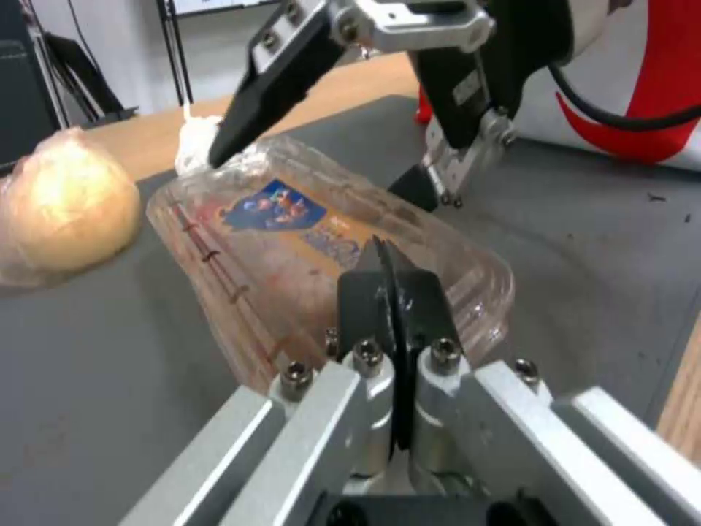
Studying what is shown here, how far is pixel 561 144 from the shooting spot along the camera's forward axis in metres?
0.341

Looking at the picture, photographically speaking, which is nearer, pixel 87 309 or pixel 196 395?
pixel 196 395

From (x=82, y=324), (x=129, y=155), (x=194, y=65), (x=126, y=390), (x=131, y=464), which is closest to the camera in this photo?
(x=131, y=464)

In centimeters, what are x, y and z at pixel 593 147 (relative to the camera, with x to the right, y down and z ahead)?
(22.5, -8.1, 32.1)

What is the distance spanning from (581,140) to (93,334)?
0.396 meters

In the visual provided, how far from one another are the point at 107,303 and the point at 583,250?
0.297m

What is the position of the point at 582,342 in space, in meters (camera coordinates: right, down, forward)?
(0.113, 0.028, 0.169)

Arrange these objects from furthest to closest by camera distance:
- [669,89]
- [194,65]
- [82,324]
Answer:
[194,65] > [669,89] > [82,324]

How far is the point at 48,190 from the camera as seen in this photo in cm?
21.5

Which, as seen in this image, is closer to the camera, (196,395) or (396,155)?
(196,395)

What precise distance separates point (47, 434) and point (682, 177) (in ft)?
1.448

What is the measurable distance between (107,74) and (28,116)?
231.0cm

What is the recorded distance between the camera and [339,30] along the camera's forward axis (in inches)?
4.79

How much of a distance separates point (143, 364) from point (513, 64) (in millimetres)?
205

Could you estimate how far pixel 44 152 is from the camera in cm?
22.2

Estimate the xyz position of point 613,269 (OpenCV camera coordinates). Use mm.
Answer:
(158, 2, 208)

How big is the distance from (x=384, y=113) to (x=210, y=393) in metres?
0.383

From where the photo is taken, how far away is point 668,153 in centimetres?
28.5

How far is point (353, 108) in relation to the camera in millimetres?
498

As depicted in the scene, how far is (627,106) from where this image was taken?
284mm

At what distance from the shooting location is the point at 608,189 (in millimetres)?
280

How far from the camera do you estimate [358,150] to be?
1.231 feet
